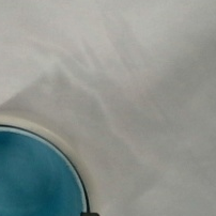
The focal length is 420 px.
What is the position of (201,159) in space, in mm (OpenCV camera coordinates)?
(58, 33, 273)

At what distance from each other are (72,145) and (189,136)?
7.5 cm

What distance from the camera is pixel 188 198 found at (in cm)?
27.4

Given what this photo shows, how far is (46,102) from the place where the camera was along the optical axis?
25.6cm

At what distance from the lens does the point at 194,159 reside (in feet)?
0.89

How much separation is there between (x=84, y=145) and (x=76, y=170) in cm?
7.8

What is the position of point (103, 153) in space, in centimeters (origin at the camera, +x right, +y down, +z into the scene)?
(-0.4, 2.8, 26.3)

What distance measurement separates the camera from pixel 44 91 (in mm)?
256

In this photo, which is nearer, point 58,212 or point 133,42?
point 58,212

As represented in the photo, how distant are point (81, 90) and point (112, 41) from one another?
36 millimetres

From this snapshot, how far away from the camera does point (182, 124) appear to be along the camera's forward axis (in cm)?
26.9

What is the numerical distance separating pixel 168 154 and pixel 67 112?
0.07m

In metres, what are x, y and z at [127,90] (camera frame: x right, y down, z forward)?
(0.012, -0.011, 0.263)

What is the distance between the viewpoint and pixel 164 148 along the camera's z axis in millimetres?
269

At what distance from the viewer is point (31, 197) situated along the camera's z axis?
9.67 inches

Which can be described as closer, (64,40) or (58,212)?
(58,212)

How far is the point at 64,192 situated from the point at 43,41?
92 mm

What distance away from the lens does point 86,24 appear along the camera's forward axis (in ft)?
0.84

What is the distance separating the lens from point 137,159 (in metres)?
0.27
